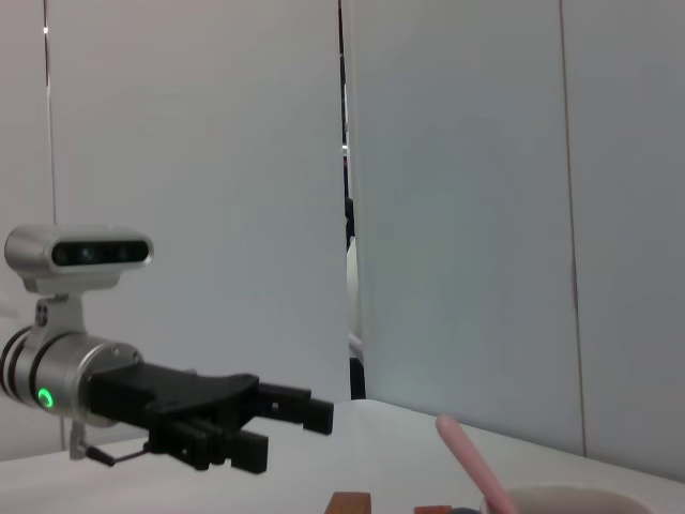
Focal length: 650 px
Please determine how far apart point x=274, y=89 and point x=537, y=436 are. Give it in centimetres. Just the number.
57.4
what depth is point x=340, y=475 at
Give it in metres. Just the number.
0.630
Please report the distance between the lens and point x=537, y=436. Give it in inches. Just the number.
28.2
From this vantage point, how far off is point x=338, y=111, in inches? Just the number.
38.4
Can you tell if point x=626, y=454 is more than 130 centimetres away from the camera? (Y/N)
N
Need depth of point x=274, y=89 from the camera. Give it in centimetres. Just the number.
92.3
